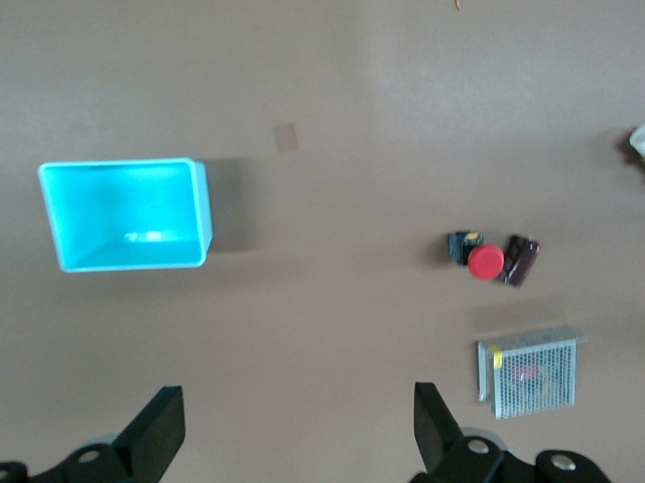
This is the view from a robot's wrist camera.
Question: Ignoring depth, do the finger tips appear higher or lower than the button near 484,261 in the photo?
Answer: The finger tips are lower in the photo.

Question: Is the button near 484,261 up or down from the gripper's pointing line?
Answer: It's up in the gripper's frame.

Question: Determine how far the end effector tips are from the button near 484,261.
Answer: 12.2 inches from the fingertips.

